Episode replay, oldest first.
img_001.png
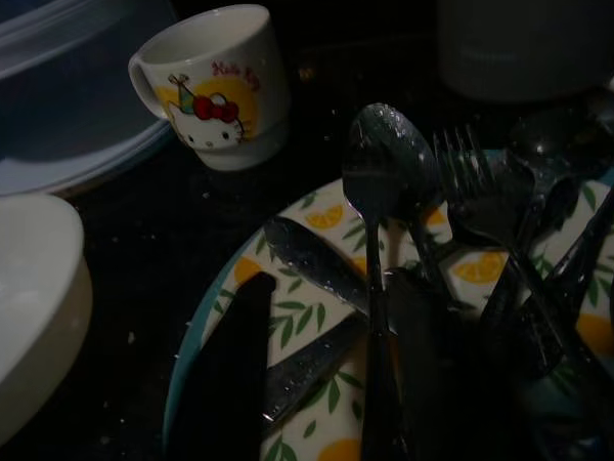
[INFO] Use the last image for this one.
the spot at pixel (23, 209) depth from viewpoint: 223 millimeters
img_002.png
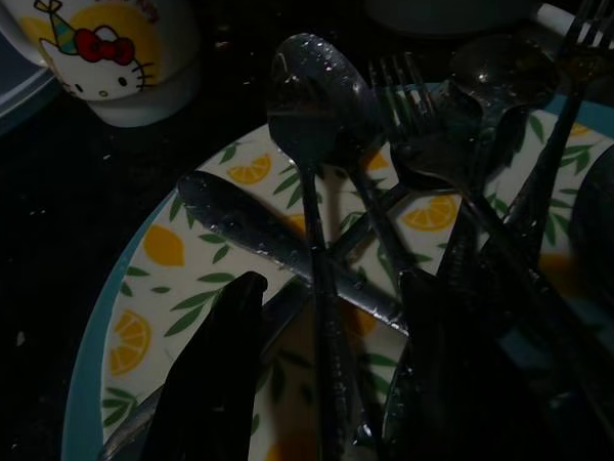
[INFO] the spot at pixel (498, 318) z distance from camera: 117 millimeters
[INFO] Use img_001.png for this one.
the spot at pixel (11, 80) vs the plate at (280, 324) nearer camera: the plate at (280, 324)
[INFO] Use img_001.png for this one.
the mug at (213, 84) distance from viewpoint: 236 millimeters
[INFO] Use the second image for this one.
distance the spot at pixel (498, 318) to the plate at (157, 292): 108 millimeters
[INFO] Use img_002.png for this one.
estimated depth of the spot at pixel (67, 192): 215 millimeters
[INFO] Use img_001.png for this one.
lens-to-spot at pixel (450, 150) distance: 203 millimeters
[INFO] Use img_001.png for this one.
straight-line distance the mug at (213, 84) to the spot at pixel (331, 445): 195 millimeters
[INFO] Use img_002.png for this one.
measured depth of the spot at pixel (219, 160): 173 millimeters
